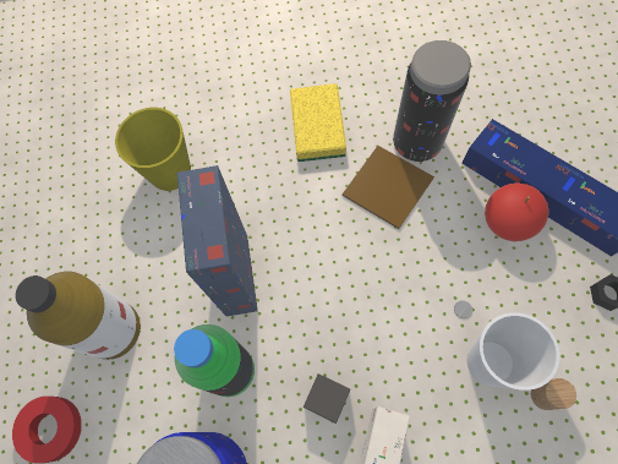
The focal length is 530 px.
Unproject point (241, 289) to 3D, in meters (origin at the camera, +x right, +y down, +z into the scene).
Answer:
(-0.066, 0.056, 0.509)

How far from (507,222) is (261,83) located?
0.36 metres

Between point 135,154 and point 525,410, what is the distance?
20.57 inches

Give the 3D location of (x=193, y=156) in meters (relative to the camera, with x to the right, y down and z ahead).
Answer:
(-0.150, -0.098, 0.680)

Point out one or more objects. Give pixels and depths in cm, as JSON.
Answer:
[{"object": "tile", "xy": [388, 186], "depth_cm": 64.9}, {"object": "box", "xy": [558, 187], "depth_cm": 60.2}, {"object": "cup", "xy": [153, 145], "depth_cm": 65.7}]

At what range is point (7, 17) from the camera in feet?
2.55

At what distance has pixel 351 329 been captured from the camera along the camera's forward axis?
593mm

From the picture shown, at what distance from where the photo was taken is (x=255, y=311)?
1.976 feet

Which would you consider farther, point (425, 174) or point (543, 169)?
point (425, 174)

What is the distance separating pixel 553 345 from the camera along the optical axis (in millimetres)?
492

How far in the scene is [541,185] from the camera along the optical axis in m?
0.60

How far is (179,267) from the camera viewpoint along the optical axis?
62.7 centimetres

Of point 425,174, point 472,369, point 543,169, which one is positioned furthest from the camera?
point 425,174

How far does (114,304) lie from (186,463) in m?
0.19

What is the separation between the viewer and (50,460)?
0.54 meters

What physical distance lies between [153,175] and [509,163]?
408 millimetres

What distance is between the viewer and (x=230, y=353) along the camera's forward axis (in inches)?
18.22
